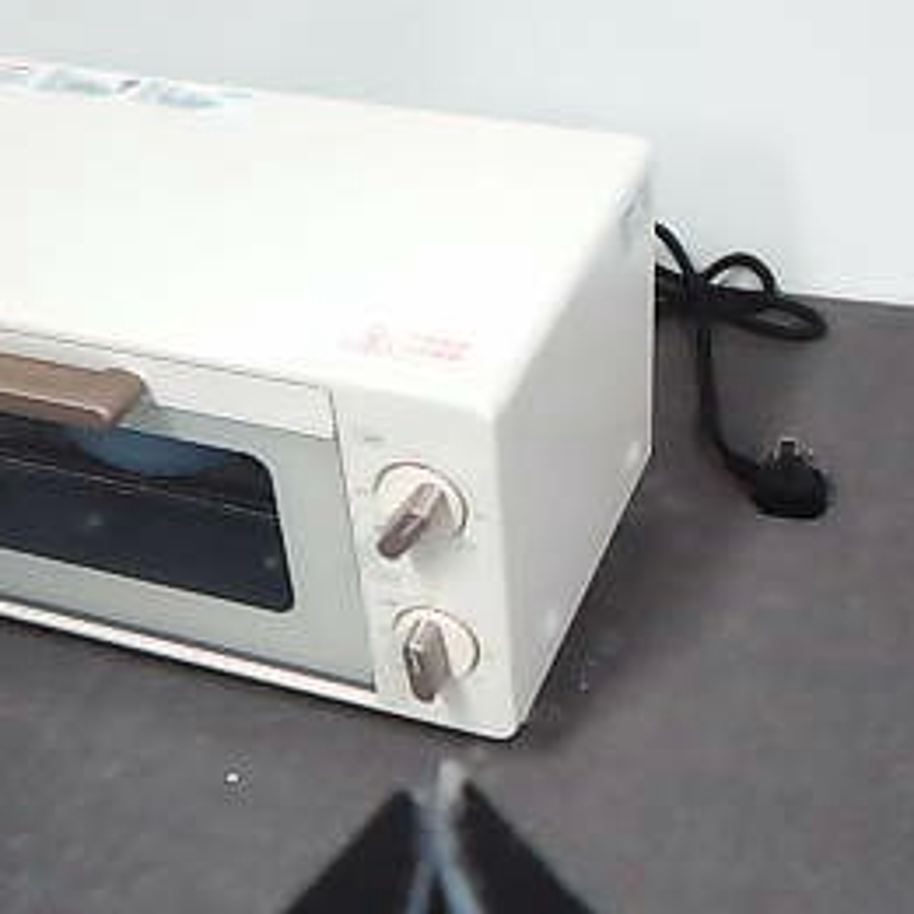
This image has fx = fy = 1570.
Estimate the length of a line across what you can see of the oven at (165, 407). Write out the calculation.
True span ≈ 26.2 cm
Edge pixels: (136, 645), (206, 85)
Span in pixels = √((206 − 136)² + (645 − 85)²) = 564 px
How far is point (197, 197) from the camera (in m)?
0.67
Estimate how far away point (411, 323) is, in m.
0.59
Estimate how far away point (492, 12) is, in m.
0.89
